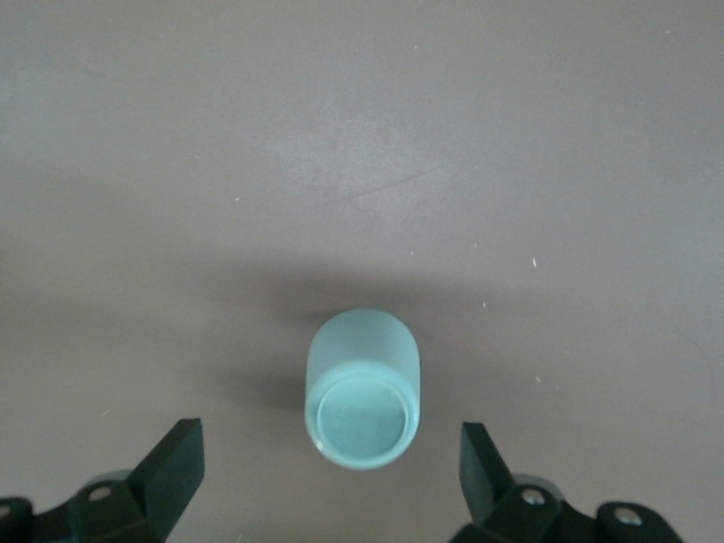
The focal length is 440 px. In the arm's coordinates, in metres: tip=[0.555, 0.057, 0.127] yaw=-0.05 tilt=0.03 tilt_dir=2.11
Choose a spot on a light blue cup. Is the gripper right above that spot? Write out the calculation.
Light blue cup: pixel (363, 367)
Going straight down, the gripper lands at: (342, 388)
Error right in the image ≈ 0.009 m
Error up in the image ≈ 0.010 m
Image right, in the arm's axes = (cos(yaw), sin(yaw)) = (cos(-0.05), sin(-0.05)) = (0.999, -0.050)
Image up, in the arm's axes = (-sin(yaw), cos(yaw)) = (0.050, 0.999)
Move = error right × image right + error up × image up = 0.009 × (0.999, -0.050) + 0.010 × (0.050, 0.999) = (0.009, 0.010) m
Target = tip + move = (0.555, 0.057) + (0.009, 0.010) = (0.564, 0.067) m
Distance to move = √(0.009² + 0.010²) = 0.013 m
Lined up (within 0.02 m)? 0.013 < 0.02, so yes
